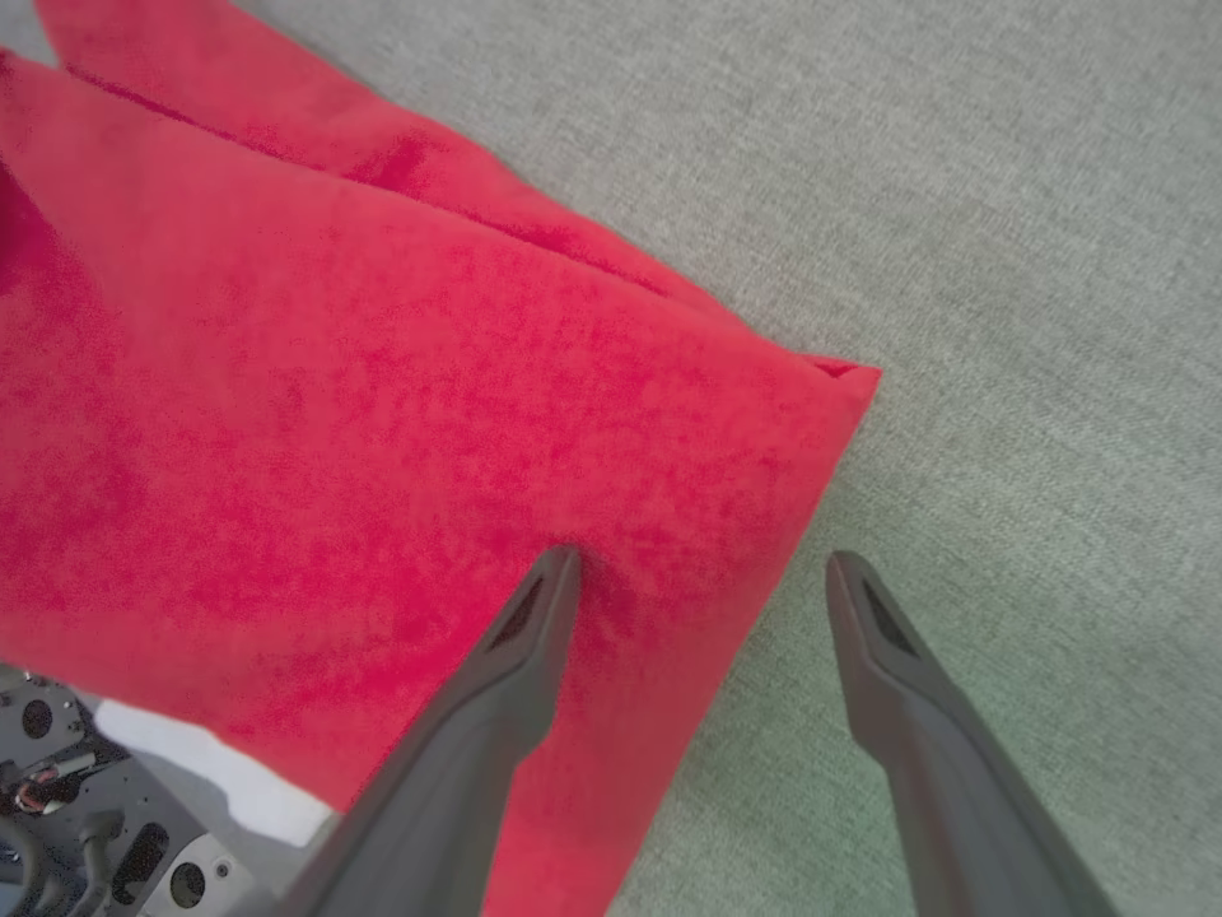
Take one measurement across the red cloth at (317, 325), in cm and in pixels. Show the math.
True size ≈ 14.9 cm
Opposite edges: (122, 699), (425, 120)
Apparent size = √((425 − 122)² + (699 − 120)²) = 653 px
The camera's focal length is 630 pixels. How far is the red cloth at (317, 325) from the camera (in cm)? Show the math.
Depth = focal length × true size ÷ apparent size = 630 × 14.9 ÷ 653 = 14.4 cm
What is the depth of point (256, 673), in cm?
13.6
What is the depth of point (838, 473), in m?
0.134
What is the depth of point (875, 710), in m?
0.083
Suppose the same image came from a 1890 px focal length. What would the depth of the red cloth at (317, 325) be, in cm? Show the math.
Depth = focal length × true size ÷ apparent size = 1890 × 14.9 ÷ 653 = 43.1 cm
